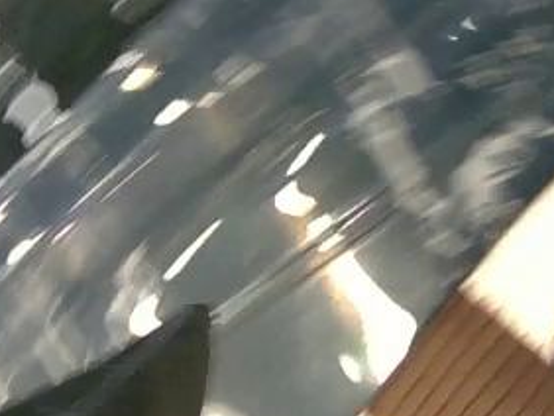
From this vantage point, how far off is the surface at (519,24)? 21.6 cm
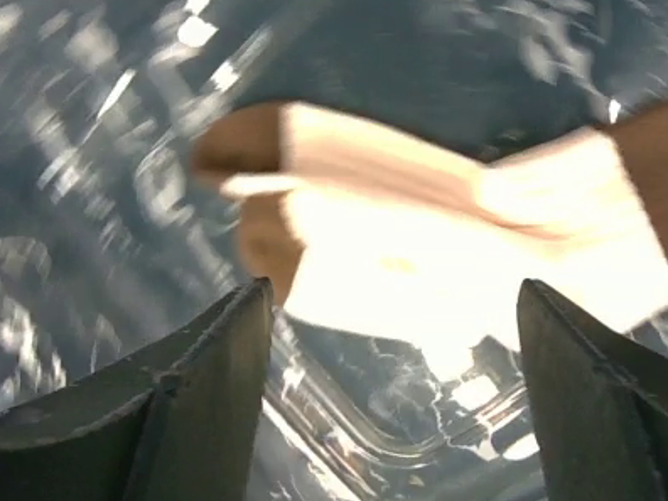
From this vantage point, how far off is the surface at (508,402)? 29.0 cm
